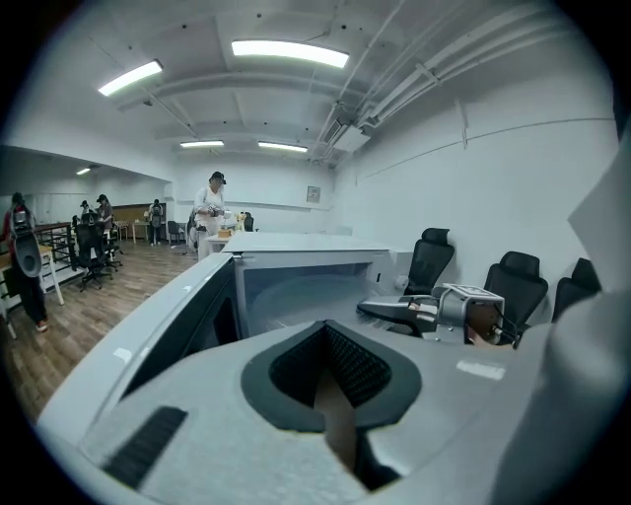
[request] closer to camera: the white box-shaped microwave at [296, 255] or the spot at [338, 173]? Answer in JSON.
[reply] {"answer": "white box-shaped microwave at [296, 255]"}
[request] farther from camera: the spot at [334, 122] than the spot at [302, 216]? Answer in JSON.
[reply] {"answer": false}
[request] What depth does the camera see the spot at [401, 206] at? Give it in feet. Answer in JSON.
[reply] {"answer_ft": 6.8}
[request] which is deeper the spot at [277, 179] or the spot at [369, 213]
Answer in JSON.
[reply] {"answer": "spot at [277, 179]"}
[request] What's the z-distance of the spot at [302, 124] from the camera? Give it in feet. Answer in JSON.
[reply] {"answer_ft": 10.2}
